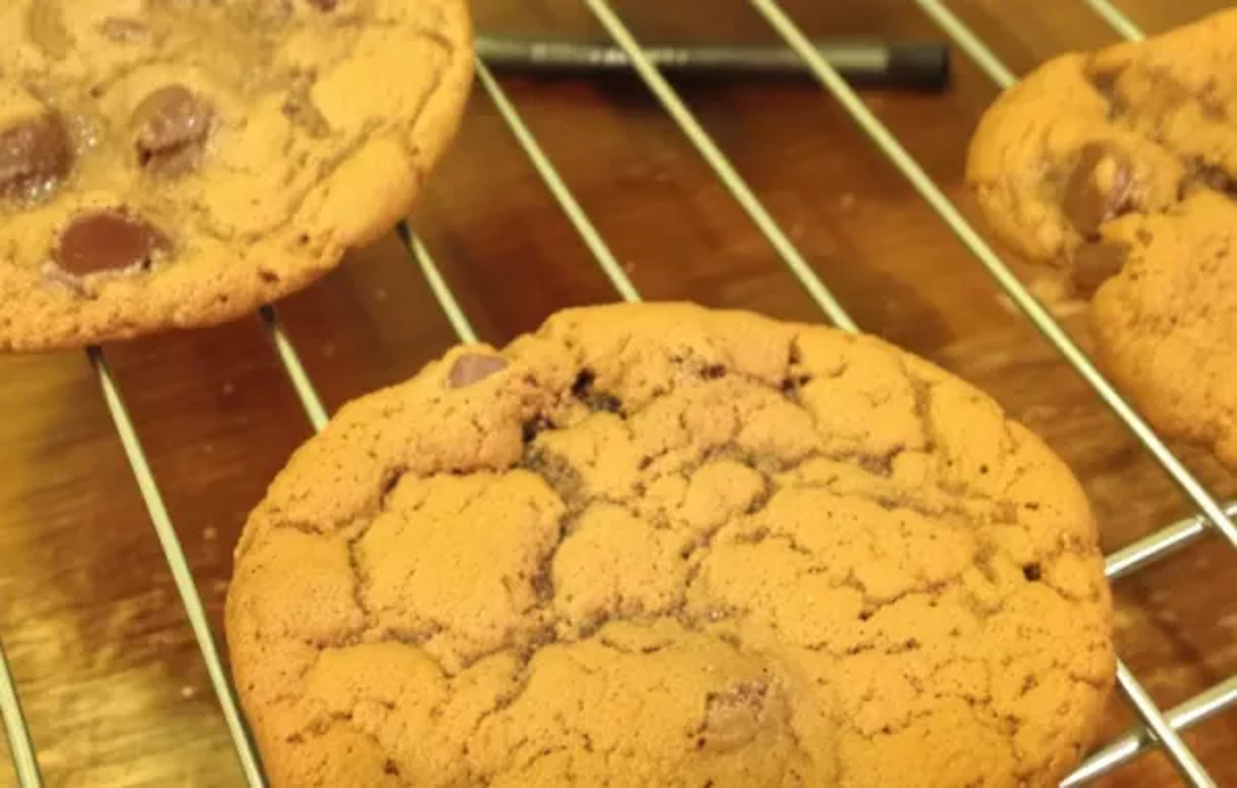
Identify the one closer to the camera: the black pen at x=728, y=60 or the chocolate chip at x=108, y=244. the chocolate chip
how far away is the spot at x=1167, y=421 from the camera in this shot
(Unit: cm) 23.9 centimetres
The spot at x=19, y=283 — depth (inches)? 9.5 inches
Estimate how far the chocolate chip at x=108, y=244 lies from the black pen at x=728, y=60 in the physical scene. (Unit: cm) 9.1 centimetres
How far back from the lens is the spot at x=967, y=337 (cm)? 27.1 centimetres
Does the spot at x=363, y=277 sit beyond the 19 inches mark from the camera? nope
